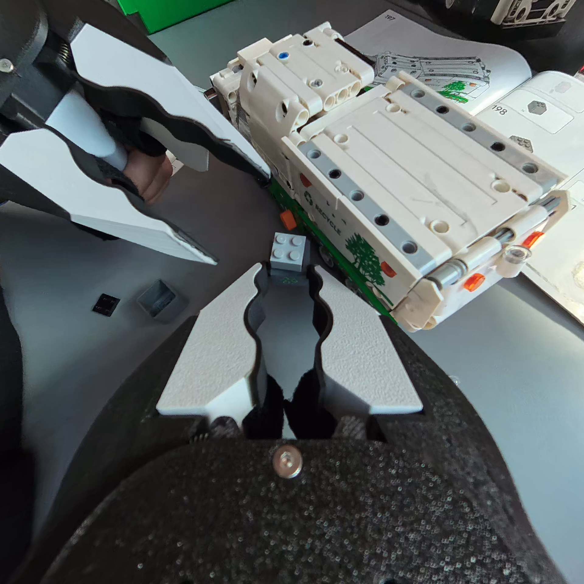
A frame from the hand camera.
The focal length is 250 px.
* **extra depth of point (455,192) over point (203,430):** 4 centimeters
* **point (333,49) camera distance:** 13 centimeters
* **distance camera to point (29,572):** 4 centimeters
